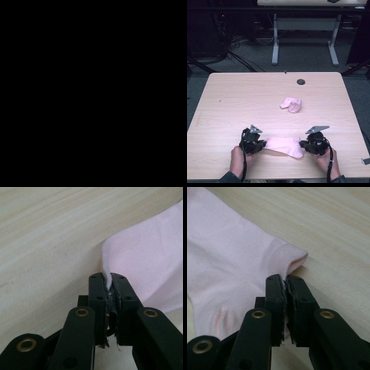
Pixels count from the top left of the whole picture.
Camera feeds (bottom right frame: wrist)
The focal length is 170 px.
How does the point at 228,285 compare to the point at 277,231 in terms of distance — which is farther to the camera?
the point at 277,231

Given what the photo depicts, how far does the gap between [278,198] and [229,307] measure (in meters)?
0.111

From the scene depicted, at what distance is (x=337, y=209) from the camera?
141mm

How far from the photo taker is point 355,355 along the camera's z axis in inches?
1.95

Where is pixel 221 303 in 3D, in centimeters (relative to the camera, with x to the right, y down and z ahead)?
(-3.5, 1.6, 10.0)

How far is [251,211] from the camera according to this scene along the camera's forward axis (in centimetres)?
15.2

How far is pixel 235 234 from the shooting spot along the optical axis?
0.133 metres

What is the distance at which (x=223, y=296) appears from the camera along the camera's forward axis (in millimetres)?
103

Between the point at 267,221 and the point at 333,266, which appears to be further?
the point at 267,221

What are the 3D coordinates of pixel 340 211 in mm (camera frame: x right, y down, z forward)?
(51, -56, 140)

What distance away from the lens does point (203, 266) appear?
119 mm

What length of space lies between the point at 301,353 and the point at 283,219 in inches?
4.19

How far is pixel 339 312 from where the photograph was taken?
0.111 meters

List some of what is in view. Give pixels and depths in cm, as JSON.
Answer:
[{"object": "sock", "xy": [218, 259], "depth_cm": 12.2}]

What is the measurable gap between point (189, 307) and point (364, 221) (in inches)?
5.85

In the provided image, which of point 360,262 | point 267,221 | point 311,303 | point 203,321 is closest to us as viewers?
point 311,303

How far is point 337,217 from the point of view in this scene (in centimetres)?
13.8

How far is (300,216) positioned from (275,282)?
8.0 centimetres
